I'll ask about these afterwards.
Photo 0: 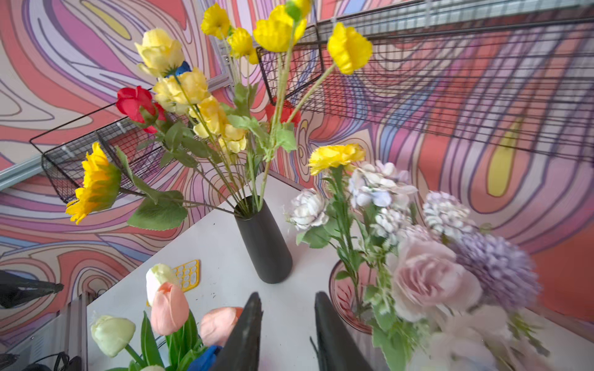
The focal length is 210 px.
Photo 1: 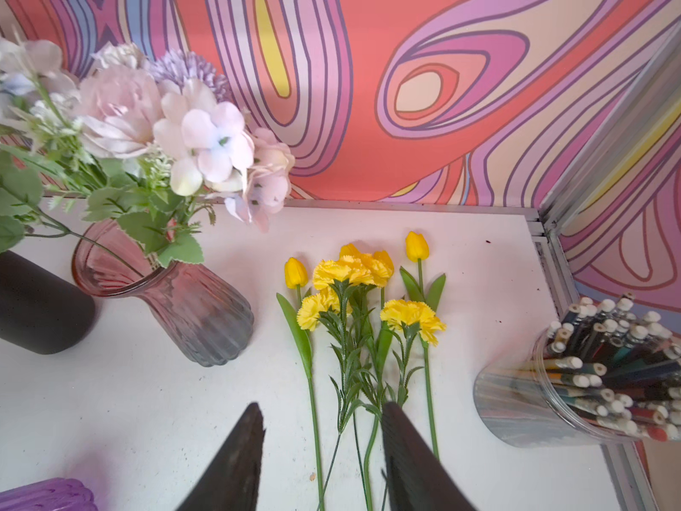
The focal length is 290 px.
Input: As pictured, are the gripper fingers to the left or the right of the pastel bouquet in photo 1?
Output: right
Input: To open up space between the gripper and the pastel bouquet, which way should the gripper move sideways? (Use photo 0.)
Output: left
